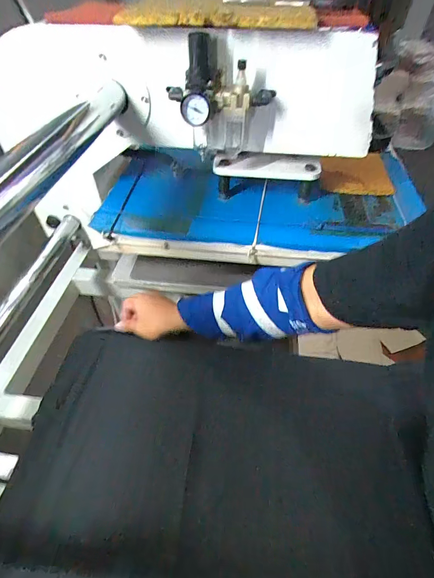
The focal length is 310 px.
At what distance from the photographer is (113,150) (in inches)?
22.18

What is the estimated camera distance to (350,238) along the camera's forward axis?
0.518 m

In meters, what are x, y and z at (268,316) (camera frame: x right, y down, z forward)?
(0.070, 0.038, 0.419)

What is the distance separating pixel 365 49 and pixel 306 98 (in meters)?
0.152

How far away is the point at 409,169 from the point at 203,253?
40.8 centimetres

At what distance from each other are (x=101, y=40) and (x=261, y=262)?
0.392 m

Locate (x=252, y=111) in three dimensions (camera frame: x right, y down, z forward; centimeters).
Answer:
(5.1, -25.5, 44.6)

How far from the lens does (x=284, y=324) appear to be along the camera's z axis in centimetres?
41.1

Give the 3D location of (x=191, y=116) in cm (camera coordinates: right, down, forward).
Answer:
(-3.5, -23.3, 42.0)

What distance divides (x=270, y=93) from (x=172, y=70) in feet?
0.472

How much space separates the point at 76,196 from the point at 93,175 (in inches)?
2.89

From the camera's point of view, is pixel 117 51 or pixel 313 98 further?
pixel 313 98

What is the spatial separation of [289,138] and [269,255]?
24.8cm

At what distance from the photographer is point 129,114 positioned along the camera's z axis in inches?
20.68

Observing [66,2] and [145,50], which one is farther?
[66,2]

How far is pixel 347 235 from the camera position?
0.526 meters

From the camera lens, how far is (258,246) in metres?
0.517

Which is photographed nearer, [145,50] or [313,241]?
[145,50]

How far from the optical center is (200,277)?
63.3 centimetres

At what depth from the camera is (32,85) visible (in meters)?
0.501

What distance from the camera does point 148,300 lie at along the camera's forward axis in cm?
54.0
